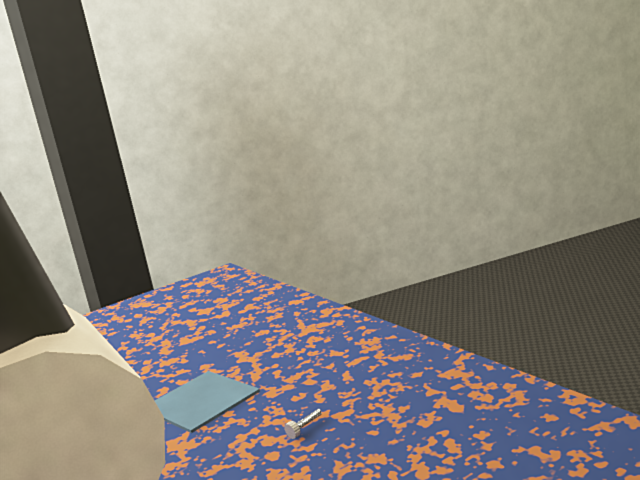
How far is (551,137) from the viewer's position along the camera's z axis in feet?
11.103

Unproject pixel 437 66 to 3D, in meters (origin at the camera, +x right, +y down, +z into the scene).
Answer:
(0.504, -0.744, 3.119)

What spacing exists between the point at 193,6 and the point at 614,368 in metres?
1.959

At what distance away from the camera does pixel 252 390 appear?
60.1 centimetres

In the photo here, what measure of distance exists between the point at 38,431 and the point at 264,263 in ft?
9.096

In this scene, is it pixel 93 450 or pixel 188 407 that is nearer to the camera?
pixel 93 450

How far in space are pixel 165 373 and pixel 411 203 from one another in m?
2.625

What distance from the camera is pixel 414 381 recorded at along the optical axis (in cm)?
57.5

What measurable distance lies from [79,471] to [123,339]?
0.484m

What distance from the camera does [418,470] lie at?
46.4 centimetres

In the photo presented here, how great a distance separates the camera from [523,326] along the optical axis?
2.703m

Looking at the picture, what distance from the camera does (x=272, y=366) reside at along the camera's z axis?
0.645 meters

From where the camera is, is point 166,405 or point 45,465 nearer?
point 45,465

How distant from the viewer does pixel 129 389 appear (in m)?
0.302

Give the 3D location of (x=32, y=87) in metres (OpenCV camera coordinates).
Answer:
(-0.735, -0.390, 1.858)

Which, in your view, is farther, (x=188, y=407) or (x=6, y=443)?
(x=188, y=407)

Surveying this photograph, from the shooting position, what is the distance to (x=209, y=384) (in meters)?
0.626

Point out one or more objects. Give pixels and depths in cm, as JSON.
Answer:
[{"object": "bolt", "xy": [295, 427], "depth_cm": 52.1}]
